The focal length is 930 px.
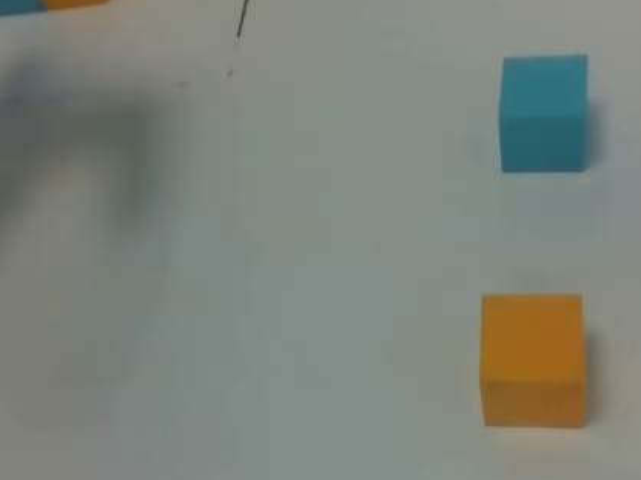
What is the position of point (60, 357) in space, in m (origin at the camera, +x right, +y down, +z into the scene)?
(-0.124, 0.056, 0.445)

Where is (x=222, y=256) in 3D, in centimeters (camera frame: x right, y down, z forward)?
(-4.9, 0.8, 46.9)

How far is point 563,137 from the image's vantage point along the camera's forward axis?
1.457 feet

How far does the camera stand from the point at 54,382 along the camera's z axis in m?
0.436

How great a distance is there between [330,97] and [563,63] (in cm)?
13.6

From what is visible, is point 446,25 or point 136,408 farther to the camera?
point 446,25

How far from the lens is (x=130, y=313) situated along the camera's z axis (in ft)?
1.492

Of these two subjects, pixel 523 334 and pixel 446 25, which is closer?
pixel 523 334

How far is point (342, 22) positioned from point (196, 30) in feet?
0.306

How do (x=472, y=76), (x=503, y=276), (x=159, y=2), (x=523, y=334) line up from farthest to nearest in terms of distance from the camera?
(x=159, y=2) > (x=472, y=76) > (x=503, y=276) > (x=523, y=334)

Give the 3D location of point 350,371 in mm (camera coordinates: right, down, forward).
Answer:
(13, 59, 411)

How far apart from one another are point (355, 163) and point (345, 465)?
0.176 m

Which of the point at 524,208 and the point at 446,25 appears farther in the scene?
the point at 446,25

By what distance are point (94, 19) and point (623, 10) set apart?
0.330 m

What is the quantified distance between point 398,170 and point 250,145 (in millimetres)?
87

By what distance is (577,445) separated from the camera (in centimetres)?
36.9

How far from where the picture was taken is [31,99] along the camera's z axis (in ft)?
1.897

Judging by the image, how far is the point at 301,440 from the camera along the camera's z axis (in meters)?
0.392

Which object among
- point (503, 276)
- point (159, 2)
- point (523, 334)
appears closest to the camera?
point (523, 334)

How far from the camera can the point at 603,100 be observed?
491 mm

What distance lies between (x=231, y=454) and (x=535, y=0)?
0.326 metres

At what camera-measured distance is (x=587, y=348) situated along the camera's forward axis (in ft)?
1.300

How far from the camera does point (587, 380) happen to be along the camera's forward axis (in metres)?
0.387
